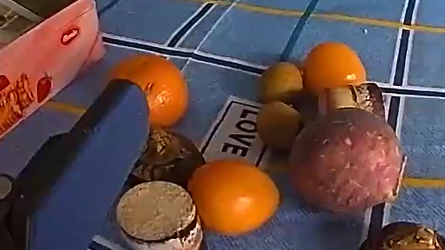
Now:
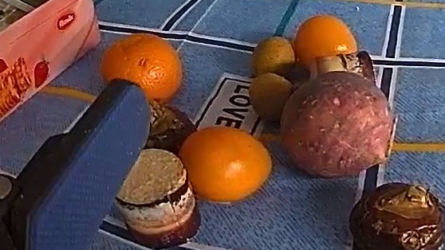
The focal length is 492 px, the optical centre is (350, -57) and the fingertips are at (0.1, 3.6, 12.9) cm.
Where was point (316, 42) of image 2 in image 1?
[325, 72]
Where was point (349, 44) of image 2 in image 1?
[358, 73]
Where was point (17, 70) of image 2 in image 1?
[19, 86]
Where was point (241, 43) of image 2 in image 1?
[247, 64]
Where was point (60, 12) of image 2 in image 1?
[64, 27]
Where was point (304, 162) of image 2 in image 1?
[313, 199]
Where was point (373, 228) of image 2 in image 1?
out of view
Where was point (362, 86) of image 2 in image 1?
[373, 125]
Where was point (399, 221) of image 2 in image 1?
out of view
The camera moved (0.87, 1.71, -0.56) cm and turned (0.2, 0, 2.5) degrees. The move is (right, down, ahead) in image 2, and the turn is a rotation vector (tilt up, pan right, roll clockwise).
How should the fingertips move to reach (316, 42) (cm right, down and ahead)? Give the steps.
Match in image 1: (325, 72)
Lens distortion: small
Corrected for the turn = (325, 72) rotated by (-0.2, 0, -2.5) degrees = (331, 75)
Parallax in y = 75 - 42 = 33 px
Pixels from centre = 75 - (-57) = 132 px
Depth = (focal length * move down - pixels from centre * move ahead) / parallax = (492 * 1.71 - 132 * (-0.56)) / 33 = (841.32 - (-73.92)) / 33 = 915.24 / 33 = 27.7 cm
Right of the camera ≈ -2.0 cm
Down from the camera ≈ 5.7 cm
Offset = (right, down, depth) - fingertips = (-2.0, 5.7, 27.7) - (0.1, 3.6, 12.9) = (-2.1, 2.1, 14.8) cm
Between the fingers? no
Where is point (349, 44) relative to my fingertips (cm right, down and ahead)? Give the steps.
Match in image 1: (358, 73)
Lens distortion: too large to triangulate
Depth ≈ 28.1 cm
Right of the camera = (x - centre x) * depth / focal length = (349 - 350) * 28.1 / 492 = -0.1 cm
Down from the camera = (y - centre y) * depth / focal length = (44 - (-57)) * 28.1 / 492 = 5.8 cm
Offset = (right, down, depth) - fingertips = (-0.1, 5.8, 28.1) - (0.1, 3.6, 12.9) = (-0.2, 2.2, 15.2) cm
Between the fingers? no
